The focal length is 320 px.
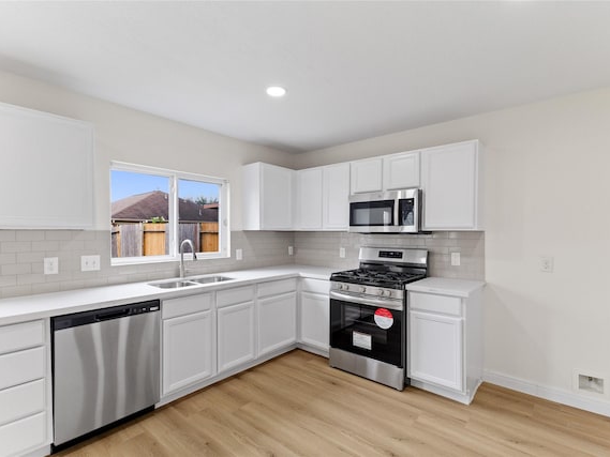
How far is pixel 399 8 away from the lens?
1589mm

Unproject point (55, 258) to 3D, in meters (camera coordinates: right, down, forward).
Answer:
(-1.91, 0.23, 2.46)

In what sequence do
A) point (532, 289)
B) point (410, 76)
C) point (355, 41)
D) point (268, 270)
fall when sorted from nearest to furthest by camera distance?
point (355, 41) → point (410, 76) → point (532, 289) → point (268, 270)

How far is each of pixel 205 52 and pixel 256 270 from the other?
2.51 m

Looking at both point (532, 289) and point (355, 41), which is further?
point (532, 289)

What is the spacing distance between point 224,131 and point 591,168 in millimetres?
3377

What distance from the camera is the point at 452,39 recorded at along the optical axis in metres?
1.85

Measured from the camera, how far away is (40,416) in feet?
6.35

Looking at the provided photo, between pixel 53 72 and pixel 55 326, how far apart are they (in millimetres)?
1744

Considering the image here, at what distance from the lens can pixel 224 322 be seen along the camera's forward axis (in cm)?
294

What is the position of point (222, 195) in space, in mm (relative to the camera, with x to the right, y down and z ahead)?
(-988, -397, 3849)

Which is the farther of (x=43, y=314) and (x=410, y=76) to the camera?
(x=410, y=76)

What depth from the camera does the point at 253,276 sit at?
10.9ft

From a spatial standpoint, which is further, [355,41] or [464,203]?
[464,203]

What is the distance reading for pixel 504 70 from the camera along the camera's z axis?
86.8 inches

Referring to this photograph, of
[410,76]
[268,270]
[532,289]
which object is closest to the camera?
[410,76]

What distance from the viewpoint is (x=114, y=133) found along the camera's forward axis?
2821 mm

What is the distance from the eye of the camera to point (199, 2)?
1.57 meters

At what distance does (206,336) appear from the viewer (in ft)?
9.13

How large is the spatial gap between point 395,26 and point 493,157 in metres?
1.82

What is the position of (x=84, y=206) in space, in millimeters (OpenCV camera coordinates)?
(-1646, -167, 2401)

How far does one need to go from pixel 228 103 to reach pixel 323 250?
89.4 inches

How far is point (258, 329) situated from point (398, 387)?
1.41m
